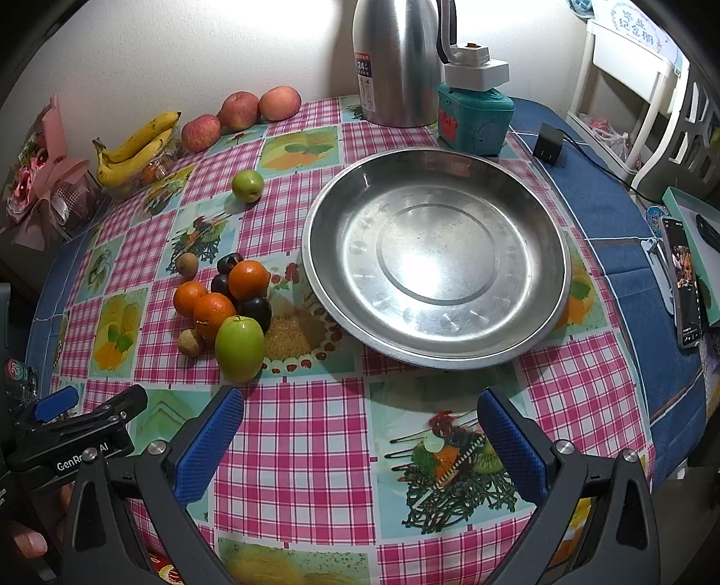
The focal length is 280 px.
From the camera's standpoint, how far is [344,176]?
0.248 meters

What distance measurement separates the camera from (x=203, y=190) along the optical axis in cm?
32.5

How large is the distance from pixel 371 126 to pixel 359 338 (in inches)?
13.24

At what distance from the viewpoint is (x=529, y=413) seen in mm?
163

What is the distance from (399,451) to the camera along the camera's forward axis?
0.166 meters

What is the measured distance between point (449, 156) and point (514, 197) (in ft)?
0.268

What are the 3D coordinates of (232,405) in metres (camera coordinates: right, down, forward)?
(-0.051, 0.038, 0.098)

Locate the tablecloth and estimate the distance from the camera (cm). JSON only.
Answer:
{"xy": [293, 450], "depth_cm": 17.5}

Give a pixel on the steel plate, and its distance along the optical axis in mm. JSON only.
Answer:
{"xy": [324, 269], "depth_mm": 217}

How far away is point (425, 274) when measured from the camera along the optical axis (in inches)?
9.06

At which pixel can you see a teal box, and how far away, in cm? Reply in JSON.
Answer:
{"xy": [474, 119], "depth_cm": 23.8}

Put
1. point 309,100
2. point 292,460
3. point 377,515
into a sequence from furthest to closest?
point 309,100, point 292,460, point 377,515

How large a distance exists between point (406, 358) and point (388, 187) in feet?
0.622

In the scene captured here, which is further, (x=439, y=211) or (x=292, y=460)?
(x=439, y=211)

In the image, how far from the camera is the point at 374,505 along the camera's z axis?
14.8 centimetres

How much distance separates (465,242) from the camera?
0.240m

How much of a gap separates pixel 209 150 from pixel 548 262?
0.538m

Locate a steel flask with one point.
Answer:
(396, 62)

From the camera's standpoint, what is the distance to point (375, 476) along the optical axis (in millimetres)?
159

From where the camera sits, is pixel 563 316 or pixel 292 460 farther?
pixel 563 316

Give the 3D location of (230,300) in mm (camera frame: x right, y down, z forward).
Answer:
(-114, -8, 228)
